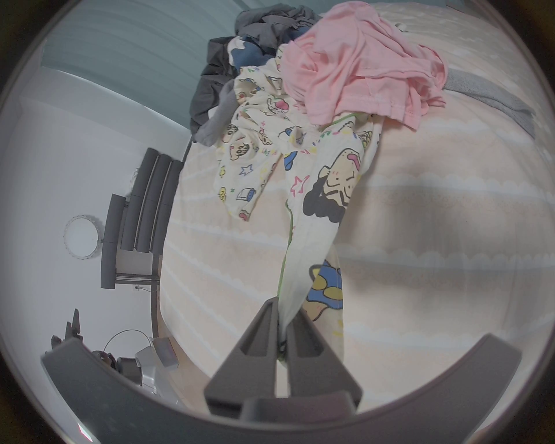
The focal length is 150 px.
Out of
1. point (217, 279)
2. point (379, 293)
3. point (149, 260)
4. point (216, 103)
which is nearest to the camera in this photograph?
point (379, 293)

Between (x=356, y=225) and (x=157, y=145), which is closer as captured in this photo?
(x=356, y=225)

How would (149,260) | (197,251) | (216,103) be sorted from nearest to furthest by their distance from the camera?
(197,251)
(216,103)
(149,260)

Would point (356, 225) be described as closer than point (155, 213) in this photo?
Yes

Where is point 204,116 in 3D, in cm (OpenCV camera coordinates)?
(-22.1, -32.0, 37.0)

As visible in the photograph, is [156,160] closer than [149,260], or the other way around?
[156,160]

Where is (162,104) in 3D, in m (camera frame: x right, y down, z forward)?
(-1.337, -1.358, 1.178)

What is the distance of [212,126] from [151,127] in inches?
77.01

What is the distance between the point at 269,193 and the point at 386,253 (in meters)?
0.17

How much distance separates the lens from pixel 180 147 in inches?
64.30

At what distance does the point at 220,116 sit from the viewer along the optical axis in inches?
9.61

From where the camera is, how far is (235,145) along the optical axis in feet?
0.84

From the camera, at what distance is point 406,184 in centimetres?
12.0

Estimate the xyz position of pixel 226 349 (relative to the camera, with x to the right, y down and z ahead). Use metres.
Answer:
(-0.087, 0.219, 0.201)

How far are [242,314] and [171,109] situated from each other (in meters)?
2.20

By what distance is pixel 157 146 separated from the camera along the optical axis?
138.2cm

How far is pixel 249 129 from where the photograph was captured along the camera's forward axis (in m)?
0.25

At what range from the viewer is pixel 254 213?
22.7 cm

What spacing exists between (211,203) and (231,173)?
0.10m

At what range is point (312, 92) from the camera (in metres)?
0.12

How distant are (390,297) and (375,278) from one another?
2.4 centimetres

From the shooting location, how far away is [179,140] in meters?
1.60

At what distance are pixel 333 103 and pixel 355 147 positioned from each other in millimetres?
68
